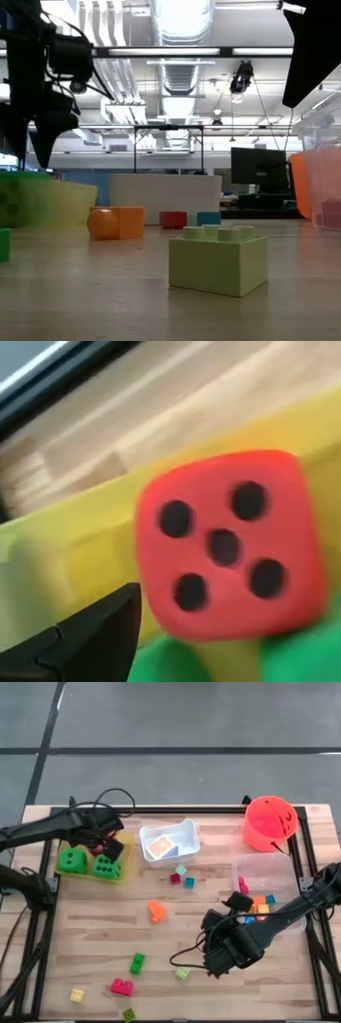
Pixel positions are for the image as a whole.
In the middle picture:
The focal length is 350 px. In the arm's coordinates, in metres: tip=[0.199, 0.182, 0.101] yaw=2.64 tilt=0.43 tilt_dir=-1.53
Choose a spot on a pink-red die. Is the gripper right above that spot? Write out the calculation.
Pink-red die: at (226, 543)
Where the gripper would land: (252, 582)
Gap right in the picture ≈ -0.011 m
Gap up in the picture ≈ 0.017 m
Picture right, in the arm's axes = (cos(yaw), sin(yaw)) = (cos(2.64), sin(2.64)) = (-0.877, 0.481)
Picture up, in the arm's axes = (-sin(yaw), cos(yaw)) = (-0.481, -0.877)
Move = gap right × picture right + gap up × picture up = -0.011 × (-0.877, 0.481) + 0.017 × (-0.481, -0.877) = (0.001, -0.020) m
Goal = tip + move = (0.199, 0.182) + (0.001, -0.020) = (0.200, 0.162) m
Length of the move = √(0.001² + (-0.020)²) = 0.02002 m
Lined up (within 0.02 m)? 0.02002 ≥ 0.02, so no
